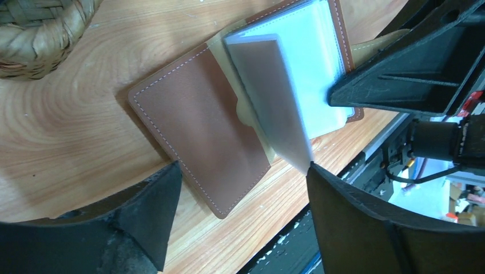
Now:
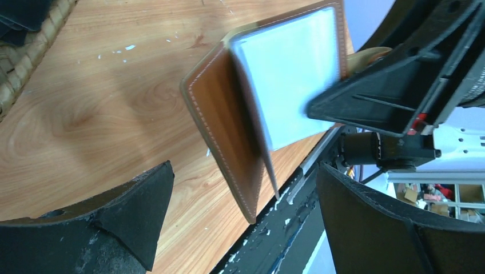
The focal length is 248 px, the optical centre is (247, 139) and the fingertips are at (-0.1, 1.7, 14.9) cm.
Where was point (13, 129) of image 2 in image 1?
[77, 69]
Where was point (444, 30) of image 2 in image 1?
out of view
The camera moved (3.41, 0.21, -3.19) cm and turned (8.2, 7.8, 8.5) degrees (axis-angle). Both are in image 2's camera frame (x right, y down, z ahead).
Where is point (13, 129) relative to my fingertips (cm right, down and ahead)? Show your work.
Same point in image 1: (77, 69)
Lens distortion: small
Without the rotation = (77, 69) rotated by (-8.2, -7.8, -8.5) degrees = (20, 131)
Disparity in x = 20 - 13 = 7 px, too small to triangulate
Estimated depth ≈ 14.1 cm
Right of the camera ≈ -13.5 cm
Down from the camera ≈ -0.6 cm
From the fingertips = (right, down, depth) - fingertips = (-13.5, -0.6, 14.1) - (-0.1, 1.7, 14.9) = (-13.4, -2.3, -0.8) cm
Would closing now pinch that exact spot? no
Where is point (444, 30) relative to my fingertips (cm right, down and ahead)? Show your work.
Same point in image 1: out of view, so can't triangulate
Estimated depth ≈ 15.5 cm
Right of the camera ≈ 12.5 cm
Down from the camera ≈ -6.9 cm
From the fingertips = (right, down, depth) - fingertips = (12.5, -6.9, 15.5) - (-0.1, 1.7, 14.9) = (12.6, -8.6, 0.6) cm
Would closing now pinch that exact spot? no
